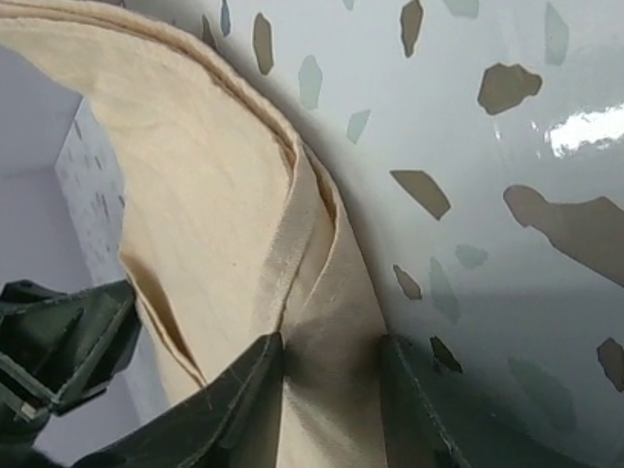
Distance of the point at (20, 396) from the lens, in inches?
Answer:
Close to 14.4 inches.
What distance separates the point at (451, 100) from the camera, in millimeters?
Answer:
Around 108 millimeters.
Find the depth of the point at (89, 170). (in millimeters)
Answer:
The camera is 496 millimeters from the point at (89, 170).
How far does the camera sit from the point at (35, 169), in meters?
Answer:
The depth is 0.719 meters.
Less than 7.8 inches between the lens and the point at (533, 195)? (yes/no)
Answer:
Yes
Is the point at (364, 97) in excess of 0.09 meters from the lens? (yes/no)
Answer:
Yes
